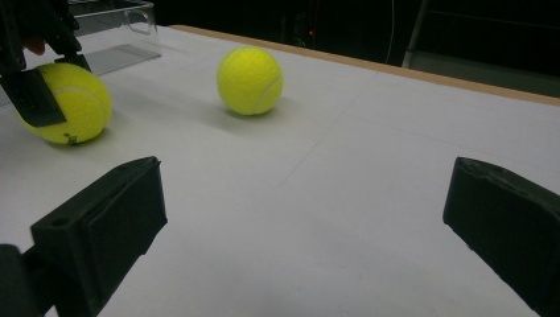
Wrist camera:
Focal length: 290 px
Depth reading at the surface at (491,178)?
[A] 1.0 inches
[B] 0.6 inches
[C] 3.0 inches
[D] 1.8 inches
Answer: [C] 3.0 inches
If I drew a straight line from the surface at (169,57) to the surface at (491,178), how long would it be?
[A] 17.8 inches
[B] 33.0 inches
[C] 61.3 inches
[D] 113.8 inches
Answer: [A] 17.8 inches
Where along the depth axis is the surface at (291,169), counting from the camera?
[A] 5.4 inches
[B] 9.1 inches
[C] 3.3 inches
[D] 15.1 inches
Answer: [B] 9.1 inches
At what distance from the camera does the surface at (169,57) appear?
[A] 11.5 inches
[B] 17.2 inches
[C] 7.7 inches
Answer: [B] 17.2 inches
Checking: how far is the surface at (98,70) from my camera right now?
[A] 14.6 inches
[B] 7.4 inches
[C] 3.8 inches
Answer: [A] 14.6 inches
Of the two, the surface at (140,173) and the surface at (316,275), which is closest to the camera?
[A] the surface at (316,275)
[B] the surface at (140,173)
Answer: [B] the surface at (140,173)
